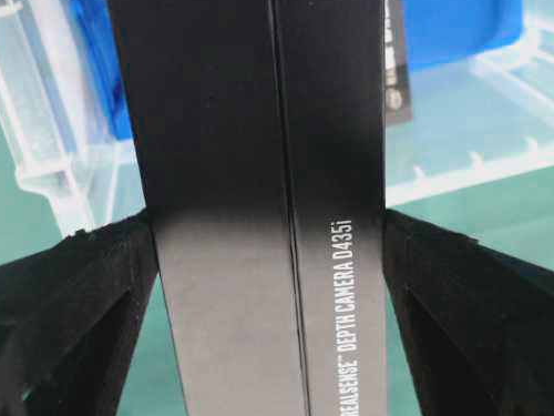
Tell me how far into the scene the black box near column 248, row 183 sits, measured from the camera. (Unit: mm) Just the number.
149
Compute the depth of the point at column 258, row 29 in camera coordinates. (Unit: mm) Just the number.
133
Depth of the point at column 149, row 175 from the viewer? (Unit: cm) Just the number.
14.6
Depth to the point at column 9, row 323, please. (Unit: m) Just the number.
0.094
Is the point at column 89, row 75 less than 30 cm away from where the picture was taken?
no
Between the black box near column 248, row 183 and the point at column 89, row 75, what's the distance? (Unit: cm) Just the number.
28.0
